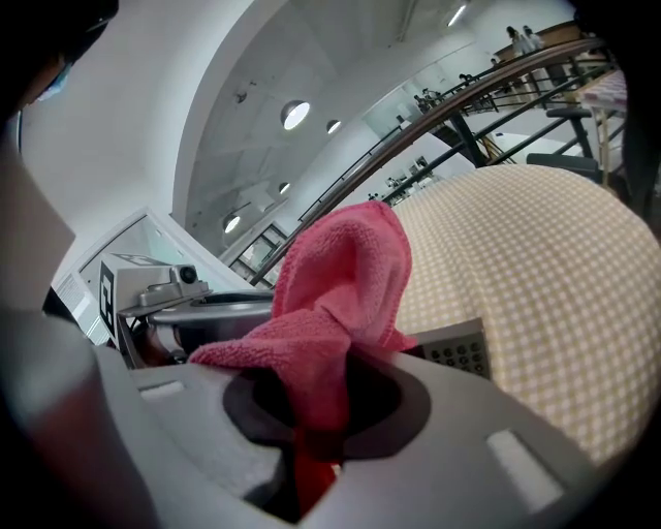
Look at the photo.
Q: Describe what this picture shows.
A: A gripper holds a pink cloth beside a table with a yellow and white checked tablecloth, in a bright white indoor space with railings and people in the background.
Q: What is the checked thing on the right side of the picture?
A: A table with a checked tablecloth
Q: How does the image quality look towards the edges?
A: The edges are dark and blurry, with strong wide-angle distortion.
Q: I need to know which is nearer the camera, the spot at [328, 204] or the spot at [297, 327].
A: The spot at [297, 327]
